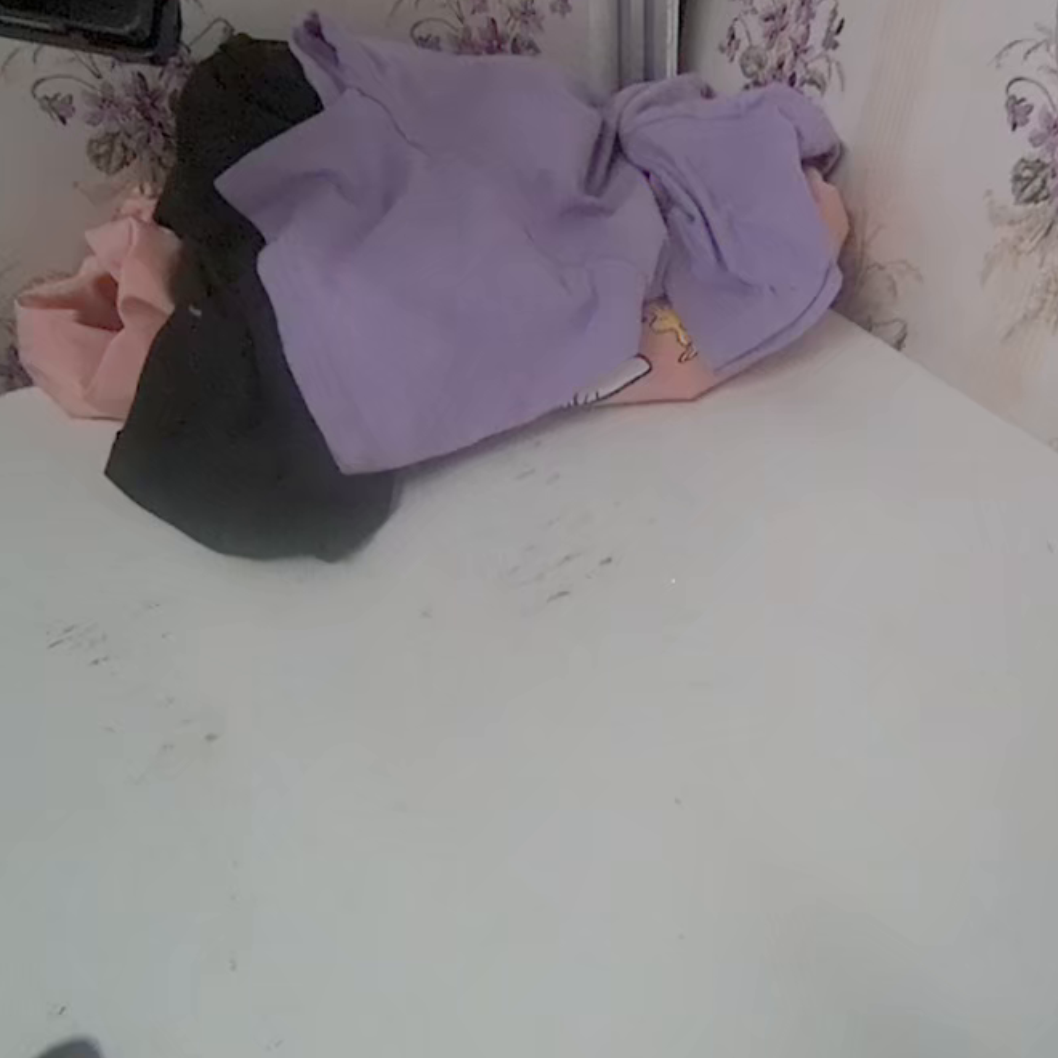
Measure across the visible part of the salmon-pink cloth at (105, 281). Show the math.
True size ≈ 9.6 cm
Edge pixels: (53, 401), (134, 216)
Size in pixels = √((134 − 53)² + (401 − 216)²) = 202 px
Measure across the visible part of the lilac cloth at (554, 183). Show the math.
True size ≈ 32.8 cm
Edge pixels: (259, 270), (813, 108)
Size in pixels = √((813 − 259)² + (270 − 108)²) = 577 px
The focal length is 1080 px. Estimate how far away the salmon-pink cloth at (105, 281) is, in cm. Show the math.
Distance = focal length × true size / size in pixels = 1080 × 9.6 / 202 = 51.3 cm
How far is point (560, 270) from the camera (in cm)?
55.6
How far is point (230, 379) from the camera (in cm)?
49.5
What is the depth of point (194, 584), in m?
0.46
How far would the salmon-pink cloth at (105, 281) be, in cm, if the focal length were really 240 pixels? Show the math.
Distance = focal length × true size / size in pixels = 240 × 9.6 / 202 = 11.4 cm
